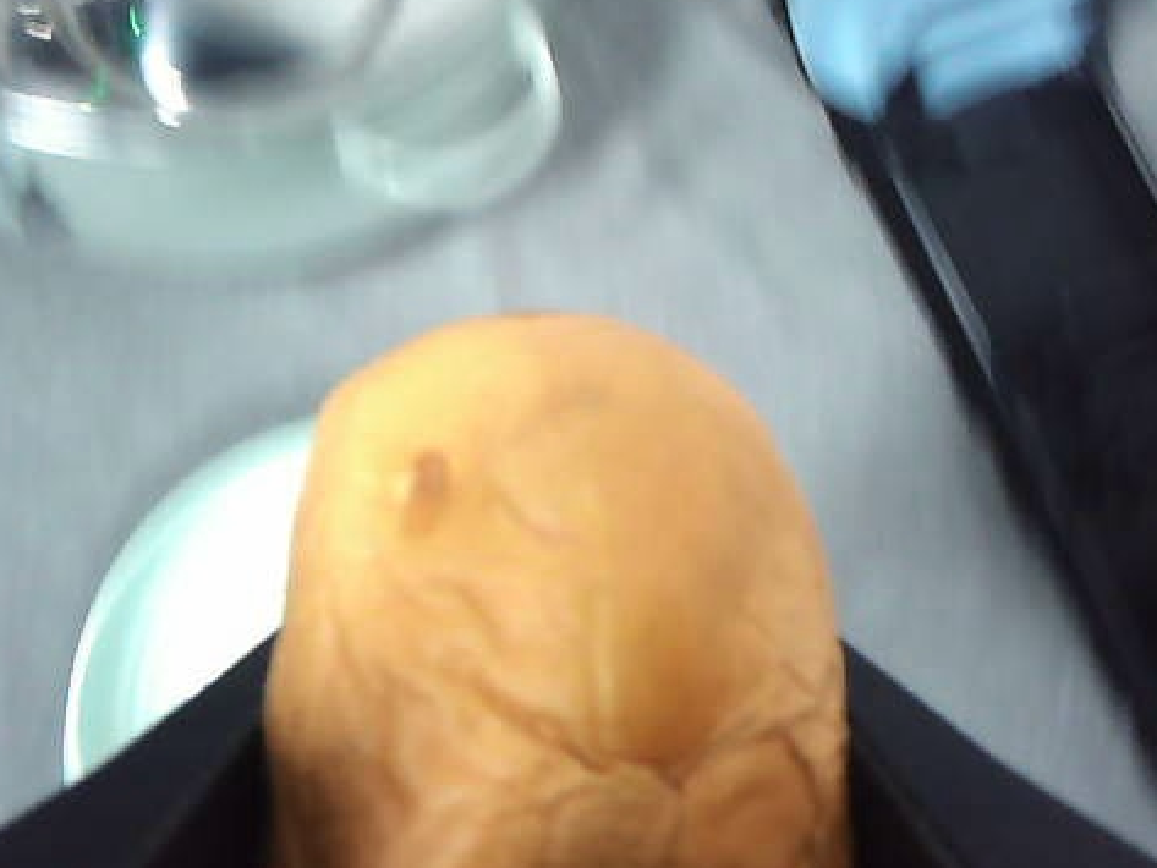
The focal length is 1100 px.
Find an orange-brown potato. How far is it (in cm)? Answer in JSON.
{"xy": [558, 646], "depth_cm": 8.2}
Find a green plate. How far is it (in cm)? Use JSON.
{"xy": [194, 607], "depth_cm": 39.9}
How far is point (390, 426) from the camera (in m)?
0.097
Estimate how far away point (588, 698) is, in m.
0.080
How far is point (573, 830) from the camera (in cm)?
7.7
